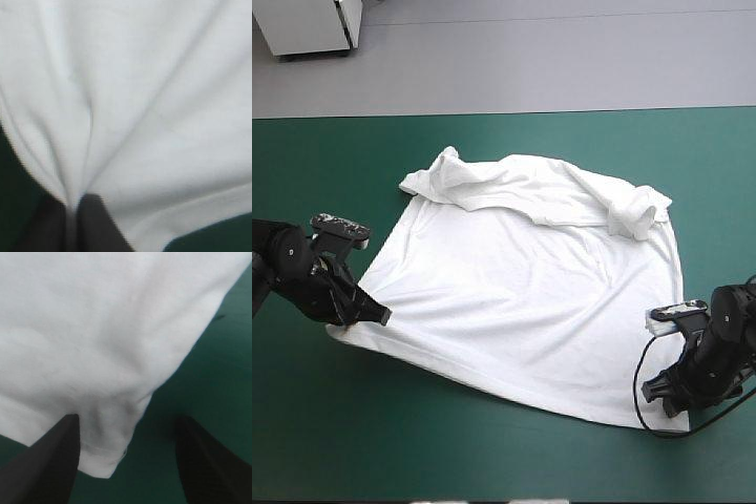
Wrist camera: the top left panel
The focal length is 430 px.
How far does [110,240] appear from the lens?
0.09m

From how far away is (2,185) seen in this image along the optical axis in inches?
8.84

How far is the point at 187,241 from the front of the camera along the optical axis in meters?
0.24

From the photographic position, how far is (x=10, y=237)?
0.23 metres

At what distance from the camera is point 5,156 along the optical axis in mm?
222

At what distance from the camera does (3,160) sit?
0.22 metres

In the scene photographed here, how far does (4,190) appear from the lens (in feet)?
0.74

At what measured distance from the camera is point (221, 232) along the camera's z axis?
0.24 metres

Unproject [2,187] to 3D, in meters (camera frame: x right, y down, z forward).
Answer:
(-0.066, 0.033, 0.225)

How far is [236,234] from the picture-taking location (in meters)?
0.24
